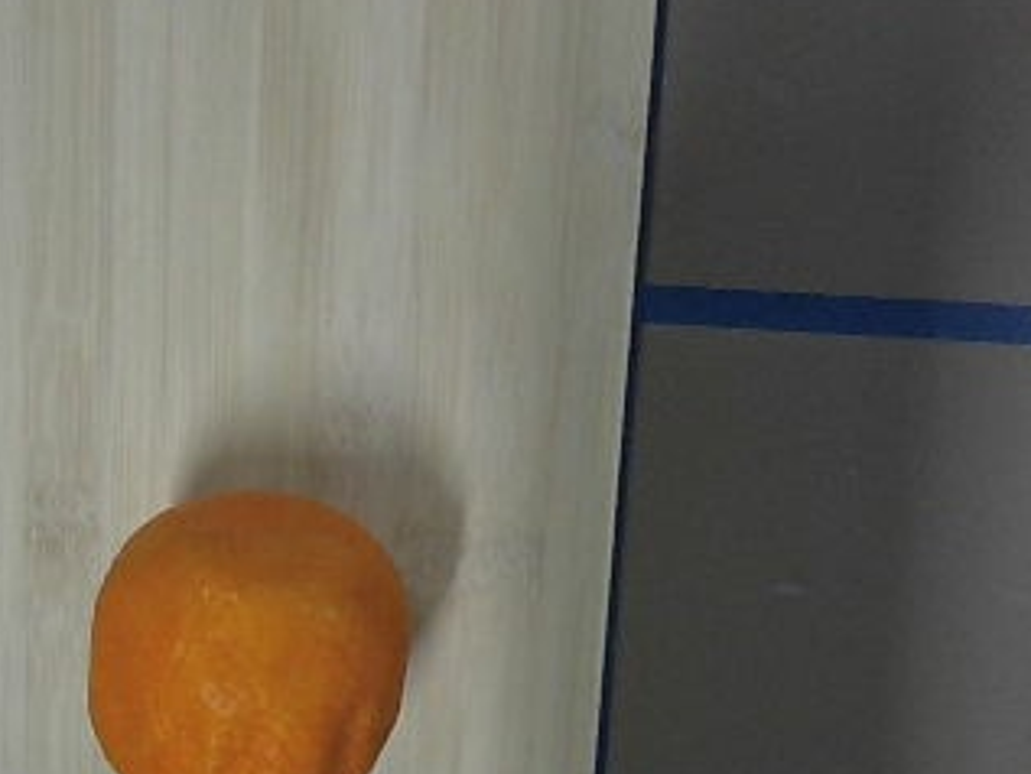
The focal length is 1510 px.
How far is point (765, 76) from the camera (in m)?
0.361
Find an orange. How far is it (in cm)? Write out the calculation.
Position in the image: (255, 609)
Endpoints: (94, 655), (406, 671)
Span in pixels = √((406 - 94)² + (671 - 655)²) = 312 px
Physical span ≈ 6.9 cm
Distance = focal length × physical span / span in pixels = 1510 × 6.9 / 312 = 33.4 cm
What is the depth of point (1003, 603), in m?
0.393
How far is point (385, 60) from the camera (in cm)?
34.9
